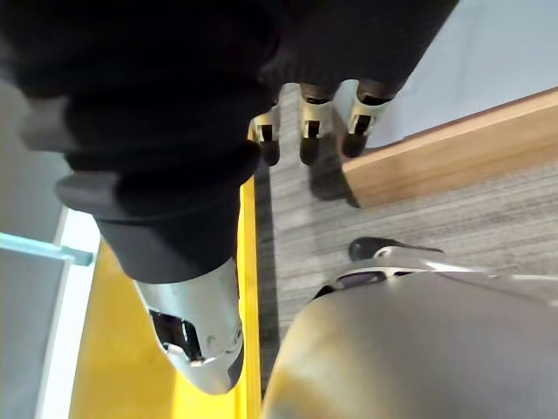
Q: Less than 50in between the lens and the grey carpet near [350, 219]? Return a boolean.
A: true
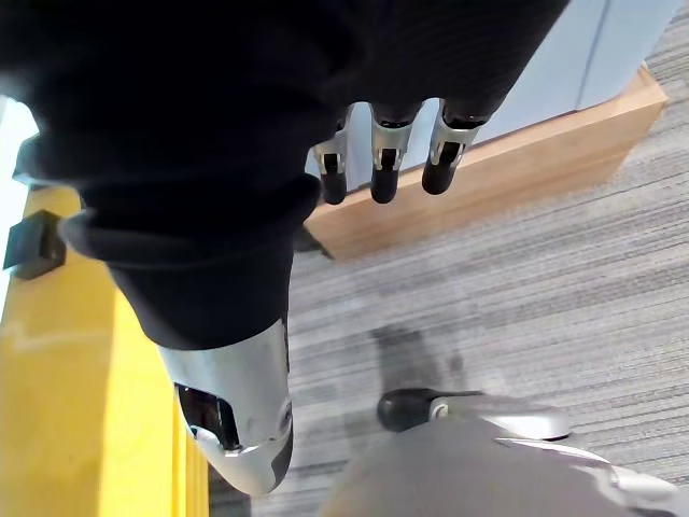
Q: Less than 5.8in between the lens and the surface at [196, 419]? Return a boolean.
A: true
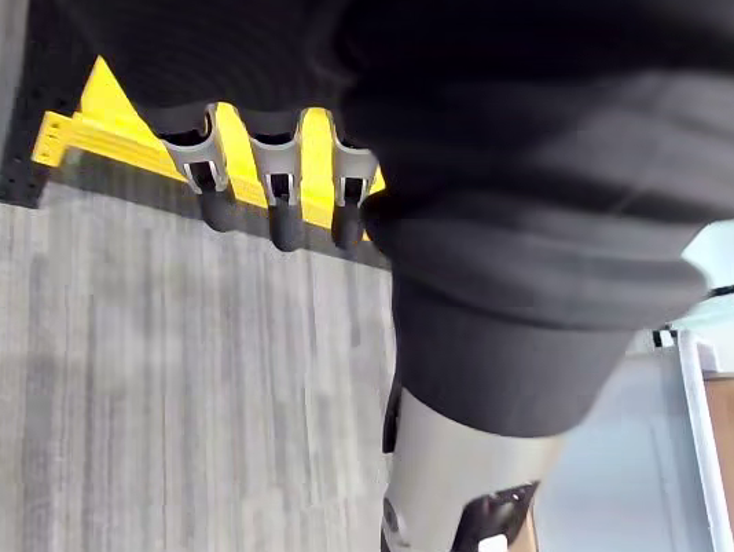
Q: Less than 1in between the lens and the surface at [415, 416]? Return a boolean.
A: false
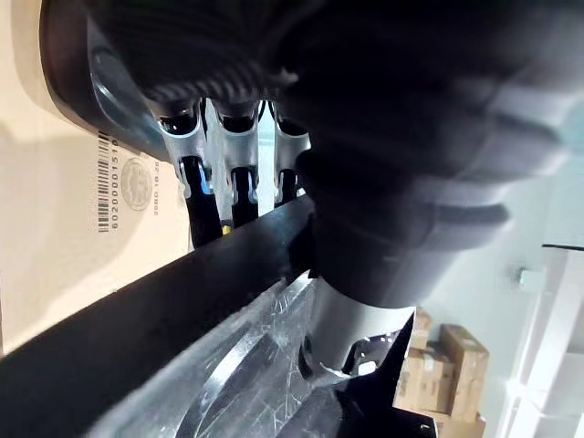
Q: Less than 6in between the lens and the round stamp near [137, 171]? Return a boolean.
A: false
